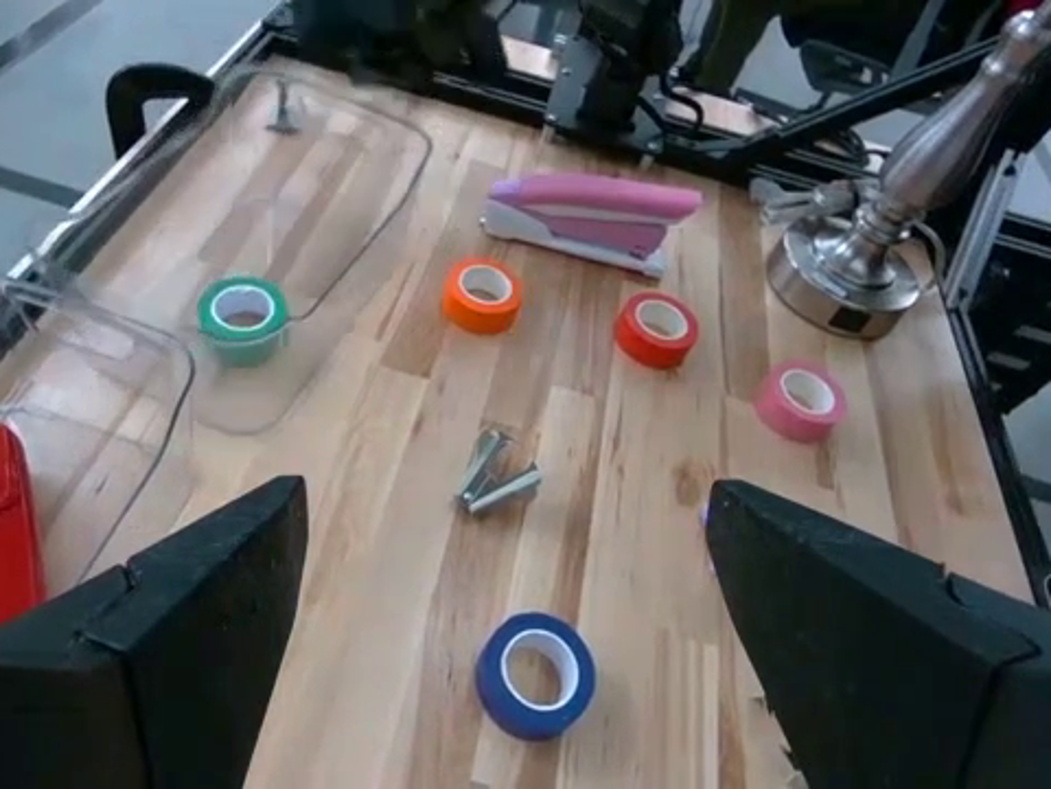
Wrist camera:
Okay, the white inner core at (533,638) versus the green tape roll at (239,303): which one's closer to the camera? white inner core
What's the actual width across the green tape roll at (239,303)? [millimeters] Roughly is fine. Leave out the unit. 58
